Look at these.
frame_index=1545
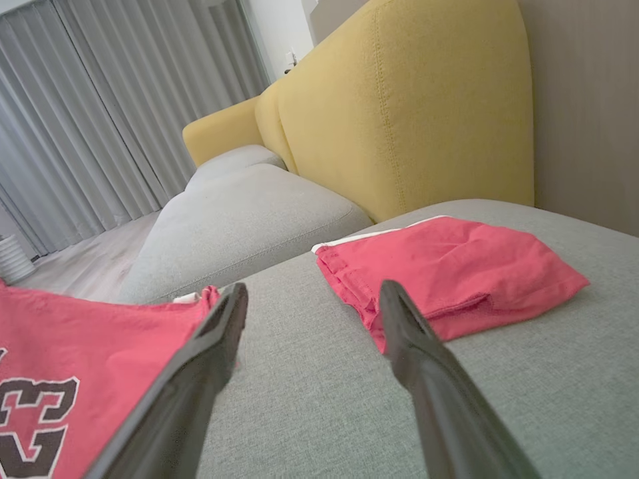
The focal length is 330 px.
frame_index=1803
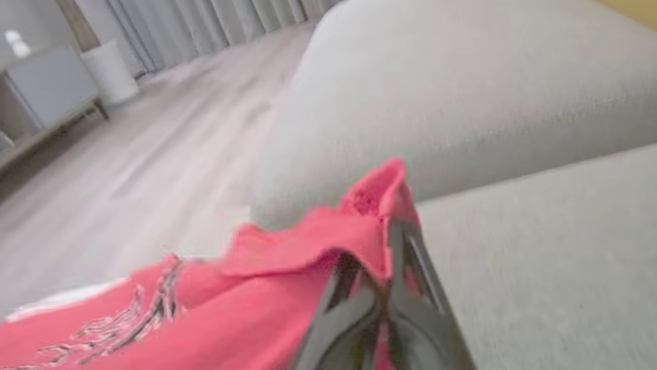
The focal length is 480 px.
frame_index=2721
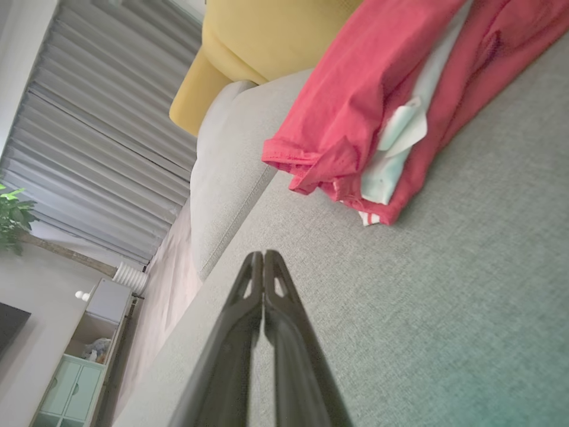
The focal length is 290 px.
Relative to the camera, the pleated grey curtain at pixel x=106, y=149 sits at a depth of 333.0cm.
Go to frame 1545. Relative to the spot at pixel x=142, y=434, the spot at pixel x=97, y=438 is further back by 17.3cm.
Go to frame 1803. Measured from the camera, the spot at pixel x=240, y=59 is 322.2cm away.
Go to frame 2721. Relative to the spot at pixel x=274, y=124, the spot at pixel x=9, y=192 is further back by 216.6cm.
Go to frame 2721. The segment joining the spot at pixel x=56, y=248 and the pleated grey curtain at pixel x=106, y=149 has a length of 125.9cm.
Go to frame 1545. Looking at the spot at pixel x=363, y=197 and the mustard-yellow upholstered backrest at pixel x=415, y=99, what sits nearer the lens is the mustard-yellow upholstered backrest at pixel x=415, y=99.
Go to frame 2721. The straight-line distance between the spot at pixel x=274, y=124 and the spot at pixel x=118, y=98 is 333.5cm.
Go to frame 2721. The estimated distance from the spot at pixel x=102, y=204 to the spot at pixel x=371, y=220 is 410.0cm.
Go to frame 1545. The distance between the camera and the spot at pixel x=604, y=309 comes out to 22.7cm.
